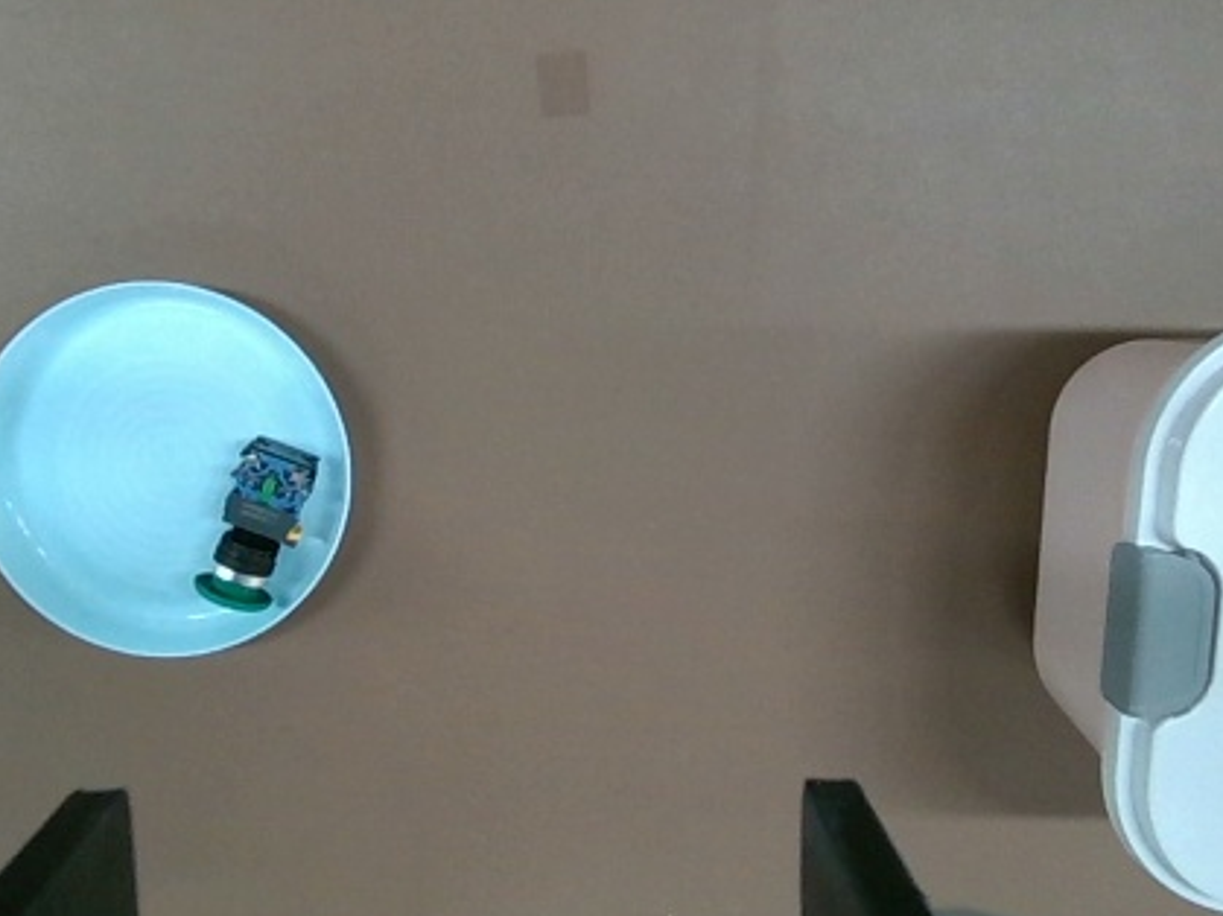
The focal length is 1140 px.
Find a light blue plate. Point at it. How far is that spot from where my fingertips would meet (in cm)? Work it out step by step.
Where the fingertips would meet: at (475, 804), depth ≈ 16.4 cm
Light blue plate: at (118, 406), depth ≈ 55.3 cm
Forward = object depth - fingertip depth = 55.3 - 16.4 = 38.9 cm
Right of the fingertips ≈ -20.0 cm
Down from the fingertips ≈ -4.8 cm
Distance = √(forward² + right² + down²) = √(38.9² + (-20.0)² + (-4.8)²) = 44.0 cm
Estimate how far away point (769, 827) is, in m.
0.591
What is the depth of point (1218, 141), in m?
0.544
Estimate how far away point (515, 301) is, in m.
0.552
